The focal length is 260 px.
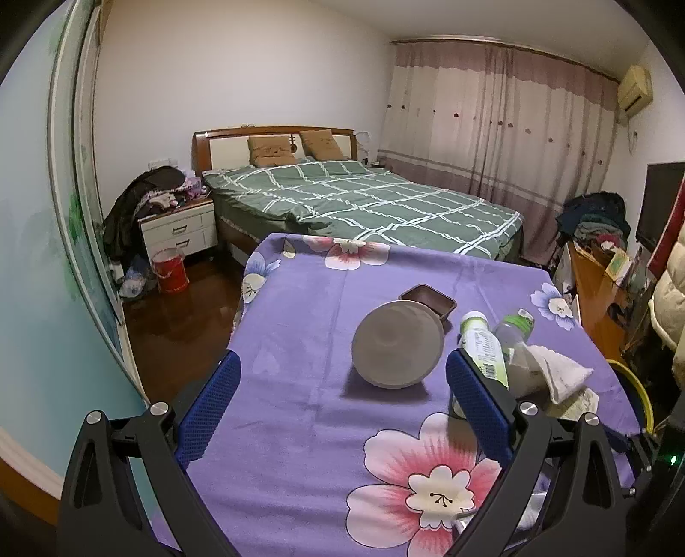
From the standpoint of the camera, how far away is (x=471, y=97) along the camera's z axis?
226.8cm

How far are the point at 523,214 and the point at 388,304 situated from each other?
301.7 centimetres

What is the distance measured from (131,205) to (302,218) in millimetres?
1288

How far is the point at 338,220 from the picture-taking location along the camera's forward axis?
1.196m

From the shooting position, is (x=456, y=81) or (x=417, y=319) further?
(x=456, y=81)

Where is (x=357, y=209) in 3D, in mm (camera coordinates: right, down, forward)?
(97, -395, 1397)

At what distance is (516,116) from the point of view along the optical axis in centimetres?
200.5

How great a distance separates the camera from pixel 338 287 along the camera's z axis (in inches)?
16.64

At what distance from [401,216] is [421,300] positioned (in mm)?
1063

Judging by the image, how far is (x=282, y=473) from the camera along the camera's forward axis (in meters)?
0.174

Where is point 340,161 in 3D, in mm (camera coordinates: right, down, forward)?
(4, -1228, 2491)

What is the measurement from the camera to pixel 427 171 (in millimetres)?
3037

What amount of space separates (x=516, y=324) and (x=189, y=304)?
1707 mm

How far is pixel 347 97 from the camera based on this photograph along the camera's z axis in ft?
8.474

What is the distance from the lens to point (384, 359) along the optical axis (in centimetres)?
25.3

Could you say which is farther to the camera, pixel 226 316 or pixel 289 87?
pixel 289 87

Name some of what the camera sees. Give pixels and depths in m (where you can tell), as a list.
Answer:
- small brown tray (428,300)
- bed (364,201): 1.576 m
- grey bowl (397,349): 0.252 m
- bottles (483,347): 0.245 m

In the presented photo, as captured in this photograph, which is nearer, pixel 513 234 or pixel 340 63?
pixel 513 234
